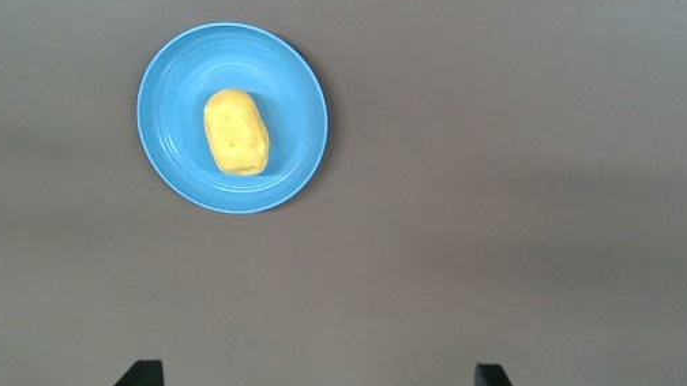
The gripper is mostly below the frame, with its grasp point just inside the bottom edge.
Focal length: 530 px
Is the target, the smooth yellow potato, left or right of where the fingers are?
a. left b. right
a. left
If the gripper moves 20 inches in the direction it points, is it still short of the blue plate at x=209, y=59, or not?
a. Yes b. No
b. No
vertical offset of the blue plate from the tool axis in the gripper's own frame?
a. 5.6 inches up b. 5.6 inches down
a. 5.6 inches up
